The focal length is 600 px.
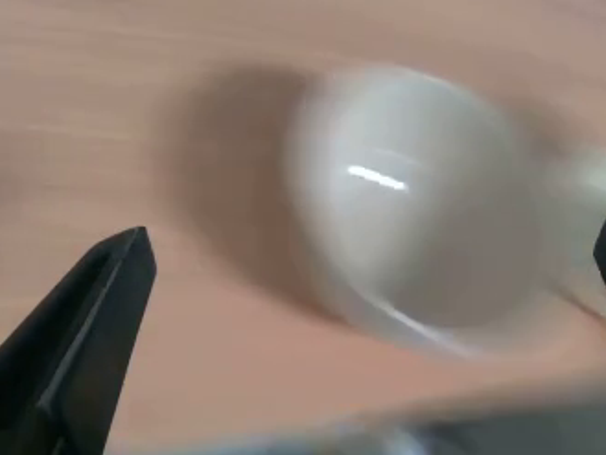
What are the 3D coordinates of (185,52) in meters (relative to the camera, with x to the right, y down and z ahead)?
(-0.059, -0.088, 0.316)

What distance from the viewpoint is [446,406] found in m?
0.27

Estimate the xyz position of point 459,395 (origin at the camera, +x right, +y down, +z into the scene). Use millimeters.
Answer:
(74, 80, 278)

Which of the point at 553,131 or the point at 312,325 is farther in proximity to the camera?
the point at 553,131

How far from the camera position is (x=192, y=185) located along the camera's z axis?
27.6cm

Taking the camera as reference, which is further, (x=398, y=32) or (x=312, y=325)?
(x=398, y=32)

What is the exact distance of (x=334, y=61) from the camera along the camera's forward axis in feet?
1.20

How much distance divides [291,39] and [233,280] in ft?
0.55

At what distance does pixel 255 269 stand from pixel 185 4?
16.0 centimetres

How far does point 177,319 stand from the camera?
23.9cm

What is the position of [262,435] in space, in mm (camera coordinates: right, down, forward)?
(-16, 80, 229)

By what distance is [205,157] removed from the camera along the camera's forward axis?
287 mm

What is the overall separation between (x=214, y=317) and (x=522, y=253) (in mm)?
150

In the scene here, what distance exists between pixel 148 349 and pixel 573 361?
0.23 m

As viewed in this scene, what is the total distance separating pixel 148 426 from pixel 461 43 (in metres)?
0.35

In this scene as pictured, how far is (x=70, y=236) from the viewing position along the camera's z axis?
0.783 ft

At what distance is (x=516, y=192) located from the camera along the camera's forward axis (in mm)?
299

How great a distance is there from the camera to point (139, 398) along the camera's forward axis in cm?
21.7

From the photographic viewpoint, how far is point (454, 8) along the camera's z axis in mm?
464

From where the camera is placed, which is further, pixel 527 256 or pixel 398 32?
pixel 398 32

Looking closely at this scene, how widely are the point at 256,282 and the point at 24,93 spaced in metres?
0.13
